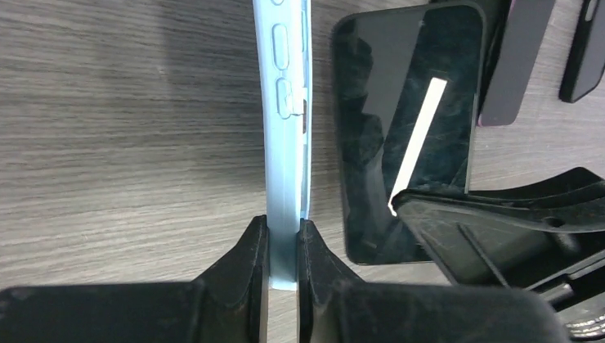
Distance of the spot at column 522, row 196 from the lens? Roughly is fine. Don't use digits.

two hundred twenty millimetres

Which is farther away in this picture, the spot at column 429, row 143 or the empty light-blue phone case near column 284, row 97?

the spot at column 429, row 143

Which is the closer of the two, the blue case near column 284, row 65 or the spot at column 412, row 4?

the blue case near column 284, row 65

Is the spot at column 374, row 213 or is the spot at column 466, row 62 the farther one from the camera?

the spot at column 374, row 213

For the log: distance between the empty light-blue phone case near column 284, row 97 and the blue case near column 284, row 65? Roughly is fine. Don't use digits.

nine millimetres

Looking at this photo, what's the depth of the spot at column 337, row 274? Roughly is fine. Don't use digits.

eighty-four millimetres

